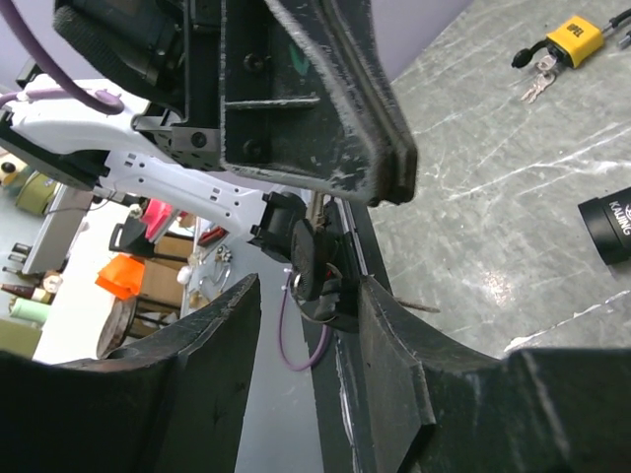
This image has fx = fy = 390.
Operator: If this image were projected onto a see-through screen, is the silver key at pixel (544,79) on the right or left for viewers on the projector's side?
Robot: right
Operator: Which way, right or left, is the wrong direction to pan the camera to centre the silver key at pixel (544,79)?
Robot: left
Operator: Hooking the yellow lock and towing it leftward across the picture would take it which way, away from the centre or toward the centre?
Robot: toward the centre
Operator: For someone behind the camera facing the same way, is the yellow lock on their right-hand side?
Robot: yes
